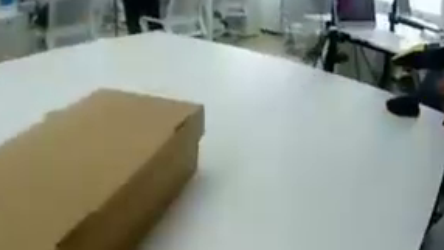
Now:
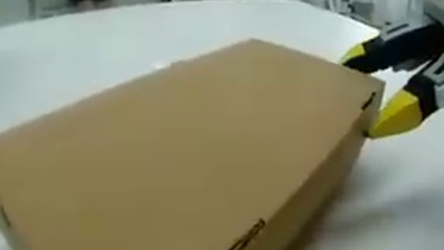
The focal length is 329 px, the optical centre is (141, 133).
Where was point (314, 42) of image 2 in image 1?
[171, 72]
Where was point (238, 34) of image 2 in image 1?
[103, 76]
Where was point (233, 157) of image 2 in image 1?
[79, 180]
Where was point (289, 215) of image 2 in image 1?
[118, 209]
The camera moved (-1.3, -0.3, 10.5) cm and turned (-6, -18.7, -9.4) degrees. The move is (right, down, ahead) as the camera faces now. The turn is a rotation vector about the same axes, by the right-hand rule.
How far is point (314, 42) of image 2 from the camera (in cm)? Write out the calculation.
In image 1: (171, 72)
Lens distortion: too large to triangulate
Estimated depth ≈ 61.8 cm
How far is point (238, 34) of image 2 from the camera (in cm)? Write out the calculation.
In image 1: (103, 76)
Lens distortion: too large to triangulate
Estimated depth ≈ 66.8 cm
